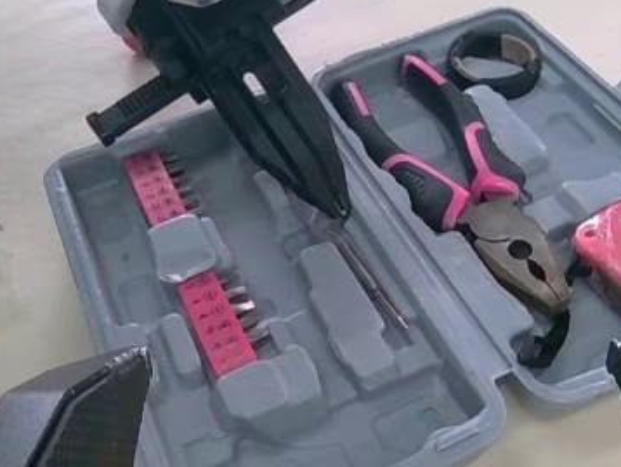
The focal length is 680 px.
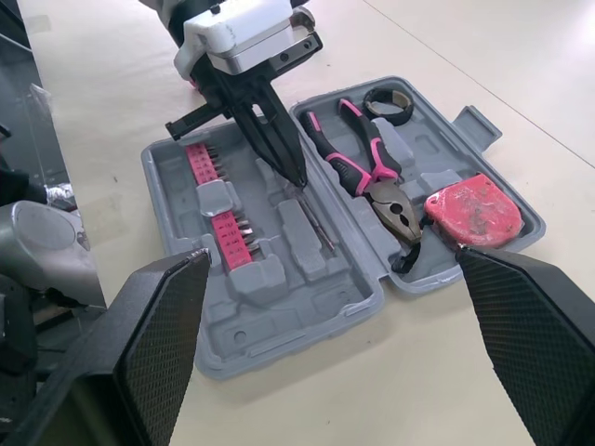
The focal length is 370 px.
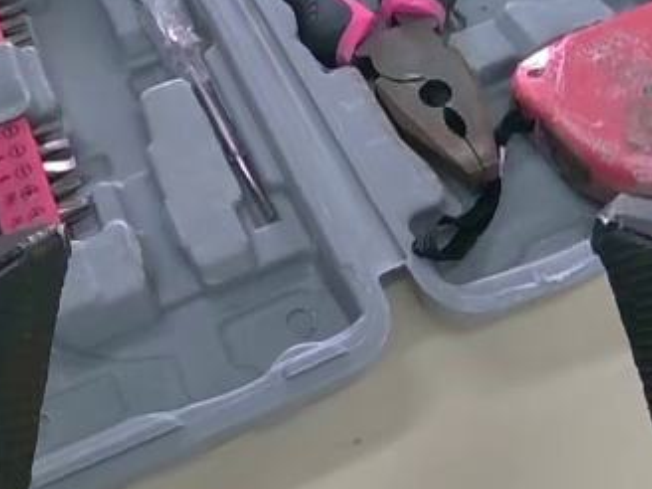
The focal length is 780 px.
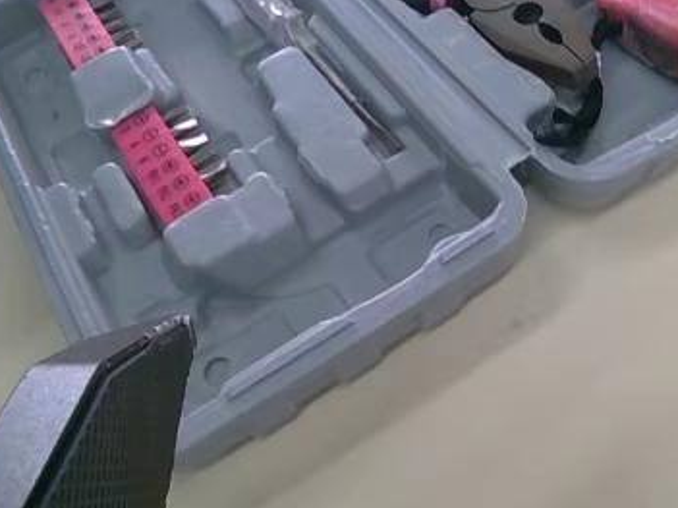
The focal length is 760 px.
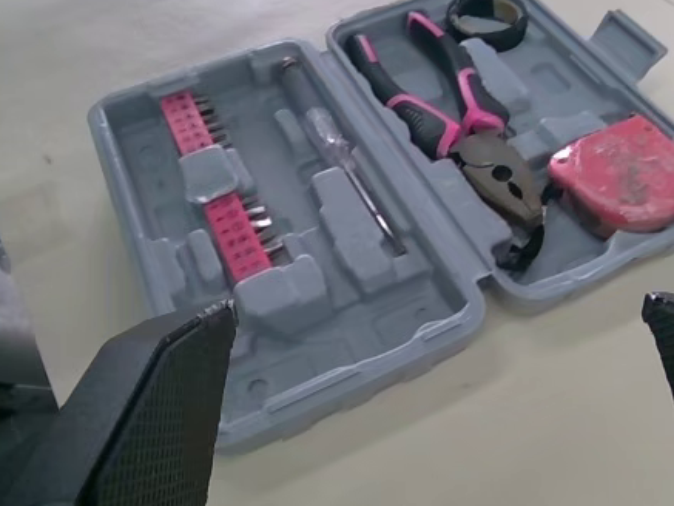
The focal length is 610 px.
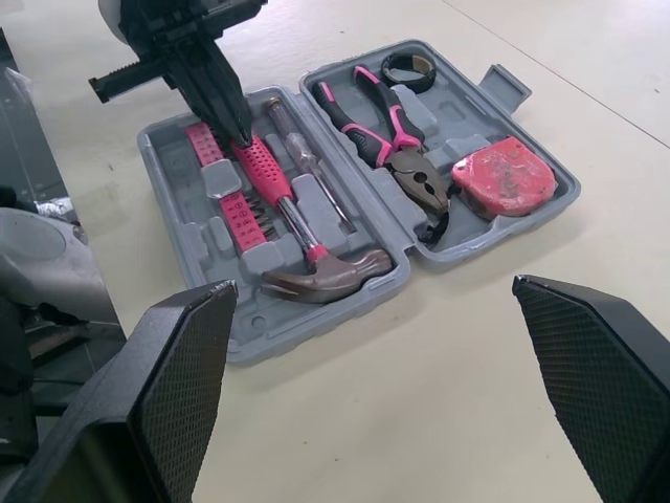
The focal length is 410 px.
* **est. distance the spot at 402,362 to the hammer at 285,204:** 12.2 centimetres
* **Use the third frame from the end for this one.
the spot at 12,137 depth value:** 24.7 centimetres
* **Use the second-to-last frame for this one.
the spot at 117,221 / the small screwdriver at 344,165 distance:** 11.2 centimetres
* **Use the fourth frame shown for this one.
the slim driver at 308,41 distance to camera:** 25.1 centimetres
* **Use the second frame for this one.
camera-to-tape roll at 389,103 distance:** 34.8 centimetres
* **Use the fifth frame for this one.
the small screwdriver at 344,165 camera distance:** 28.7 centimetres
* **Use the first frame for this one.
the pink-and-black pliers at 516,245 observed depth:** 27.1 centimetres
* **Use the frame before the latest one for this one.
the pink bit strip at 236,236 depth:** 26.5 centimetres
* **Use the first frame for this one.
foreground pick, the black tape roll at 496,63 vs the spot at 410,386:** the spot at 410,386
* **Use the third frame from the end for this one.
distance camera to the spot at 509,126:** 21.2 centimetres
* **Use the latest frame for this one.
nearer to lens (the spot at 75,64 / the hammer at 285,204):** the hammer at 285,204
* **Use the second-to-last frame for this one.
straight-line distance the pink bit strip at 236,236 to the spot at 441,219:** 8.8 centimetres
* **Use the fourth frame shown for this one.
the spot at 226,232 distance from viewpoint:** 21.2 centimetres
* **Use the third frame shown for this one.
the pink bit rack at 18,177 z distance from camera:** 21.5 centimetres
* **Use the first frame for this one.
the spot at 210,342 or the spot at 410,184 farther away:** the spot at 410,184
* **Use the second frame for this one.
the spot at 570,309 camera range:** 6.4 centimetres
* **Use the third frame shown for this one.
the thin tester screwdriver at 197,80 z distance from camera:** 23.2 centimetres
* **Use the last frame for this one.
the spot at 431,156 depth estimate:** 29.3 centimetres
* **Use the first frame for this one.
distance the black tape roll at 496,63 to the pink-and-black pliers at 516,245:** 12.5 centimetres
